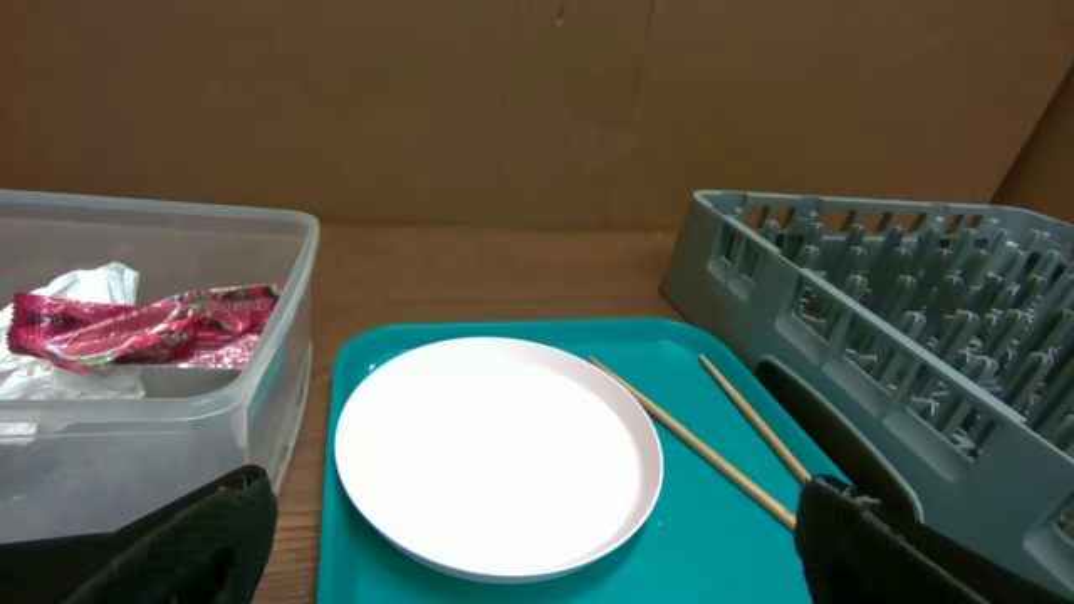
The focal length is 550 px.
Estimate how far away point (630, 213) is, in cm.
67.9
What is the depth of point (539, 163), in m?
0.614
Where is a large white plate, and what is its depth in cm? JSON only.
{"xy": [500, 458], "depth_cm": 32.2}
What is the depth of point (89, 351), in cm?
26.8
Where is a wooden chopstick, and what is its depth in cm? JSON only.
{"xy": [695, 443], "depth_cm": 35.6}
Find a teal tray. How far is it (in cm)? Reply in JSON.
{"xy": [710, 551], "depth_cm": 29.1}
